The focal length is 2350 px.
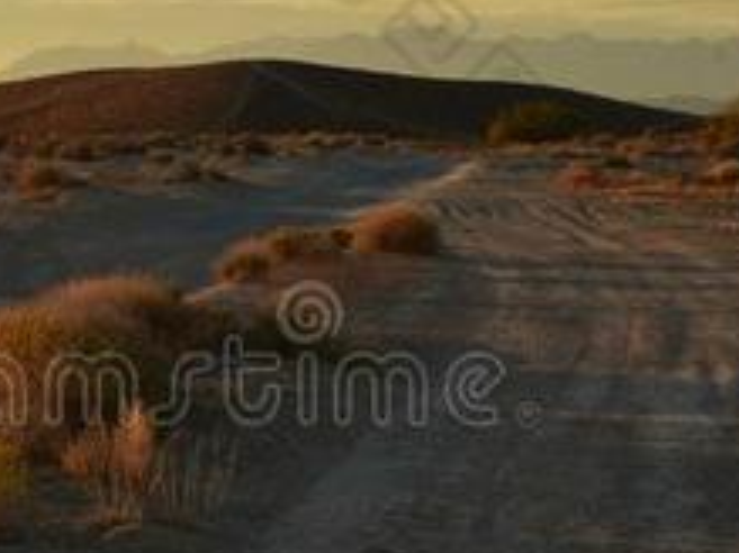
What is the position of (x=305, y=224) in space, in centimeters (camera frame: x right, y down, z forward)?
(-136, -110, 4977)

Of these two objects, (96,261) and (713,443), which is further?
(96,261)

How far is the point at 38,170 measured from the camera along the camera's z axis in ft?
200

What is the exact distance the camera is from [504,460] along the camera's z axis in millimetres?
15848

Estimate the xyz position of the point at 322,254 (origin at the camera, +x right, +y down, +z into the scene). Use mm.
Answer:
(-727, -336, 36181)

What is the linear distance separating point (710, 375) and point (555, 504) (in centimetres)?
697

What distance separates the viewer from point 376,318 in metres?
26.4

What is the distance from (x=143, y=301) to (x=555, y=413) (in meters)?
4.21

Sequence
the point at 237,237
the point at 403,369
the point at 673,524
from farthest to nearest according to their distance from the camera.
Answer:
the point at 237,237 → the point at 403,369 → the point at 673,524

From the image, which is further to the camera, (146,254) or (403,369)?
(146,254)

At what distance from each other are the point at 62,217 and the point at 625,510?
35451 millimetres

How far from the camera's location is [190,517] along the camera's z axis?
1323 cm

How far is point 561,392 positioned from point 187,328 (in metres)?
3.52

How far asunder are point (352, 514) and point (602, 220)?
117 ft

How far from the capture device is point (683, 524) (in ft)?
44.4

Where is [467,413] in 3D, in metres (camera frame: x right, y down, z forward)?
(0.75, 1.06, 18.34)

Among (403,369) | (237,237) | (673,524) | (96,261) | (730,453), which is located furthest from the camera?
(237,237)

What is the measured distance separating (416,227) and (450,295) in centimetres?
755

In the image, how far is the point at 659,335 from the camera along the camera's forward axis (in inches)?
963

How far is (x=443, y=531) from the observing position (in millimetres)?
13197

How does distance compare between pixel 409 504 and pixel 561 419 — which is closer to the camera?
pixel 409 504

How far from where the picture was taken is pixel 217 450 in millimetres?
15769

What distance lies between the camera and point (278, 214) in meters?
54.2
